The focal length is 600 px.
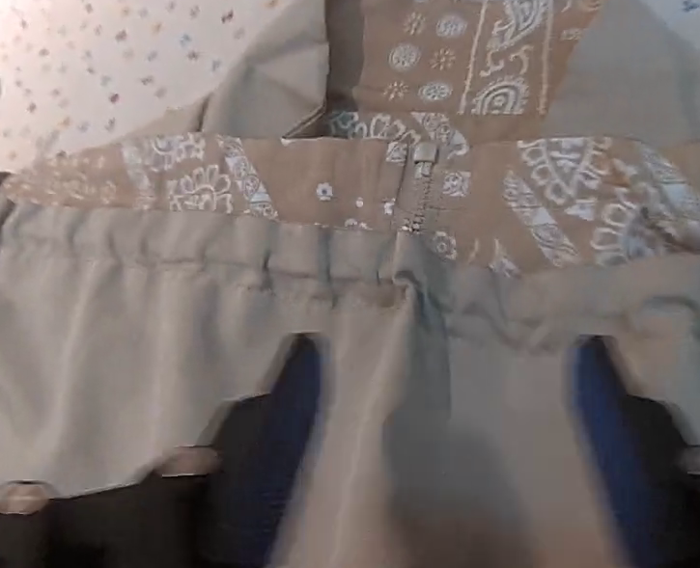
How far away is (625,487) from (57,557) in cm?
7.6

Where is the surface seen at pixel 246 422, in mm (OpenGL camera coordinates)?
(-16, -22, -92)

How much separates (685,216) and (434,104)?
0.131 m

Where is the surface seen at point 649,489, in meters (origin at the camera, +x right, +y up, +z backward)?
(0.038, -0.029, -0.070)

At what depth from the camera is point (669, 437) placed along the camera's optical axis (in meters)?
0.078

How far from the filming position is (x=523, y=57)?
0.269m

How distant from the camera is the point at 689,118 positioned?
23.0 centimetres

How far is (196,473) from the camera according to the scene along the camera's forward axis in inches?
3.14

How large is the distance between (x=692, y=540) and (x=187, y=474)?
0.216ft

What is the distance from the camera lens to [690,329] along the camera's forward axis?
0.195m

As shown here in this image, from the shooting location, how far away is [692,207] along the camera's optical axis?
0.205m

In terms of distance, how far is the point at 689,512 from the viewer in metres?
0.066

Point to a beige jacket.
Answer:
(70, 374)

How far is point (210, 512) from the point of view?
0.075 metres
